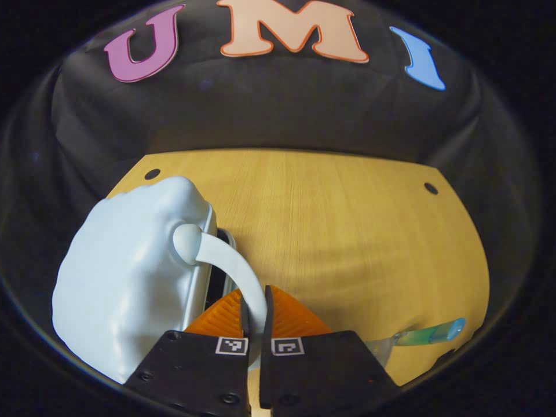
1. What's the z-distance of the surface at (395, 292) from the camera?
9.3 inches
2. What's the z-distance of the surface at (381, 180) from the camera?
17.0 inches
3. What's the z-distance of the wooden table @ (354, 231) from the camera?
12.7 inches
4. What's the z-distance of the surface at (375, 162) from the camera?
19.3 inches
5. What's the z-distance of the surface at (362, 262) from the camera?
11.0 inches
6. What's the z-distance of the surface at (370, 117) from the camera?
15.4 inches
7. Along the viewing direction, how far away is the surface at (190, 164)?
18.7 inches
